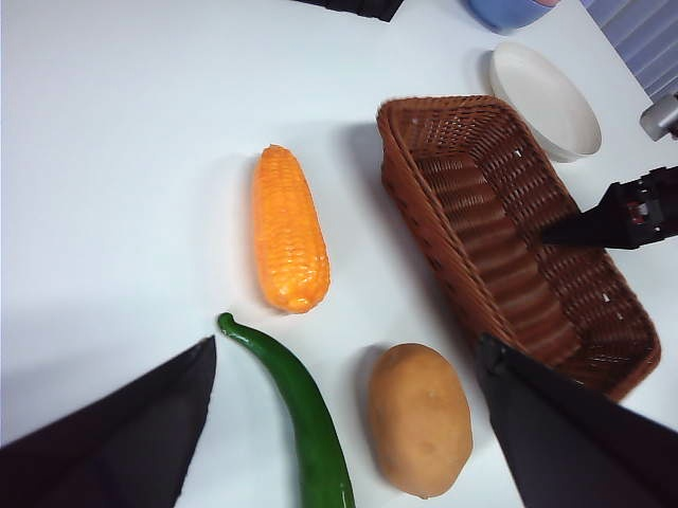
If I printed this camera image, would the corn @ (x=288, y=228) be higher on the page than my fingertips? yes
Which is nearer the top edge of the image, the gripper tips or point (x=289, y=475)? the gripper tips
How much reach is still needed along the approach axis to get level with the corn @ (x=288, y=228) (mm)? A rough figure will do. 196 mm
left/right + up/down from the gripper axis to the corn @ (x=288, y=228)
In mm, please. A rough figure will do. left: 39 mm; down: 25 mm
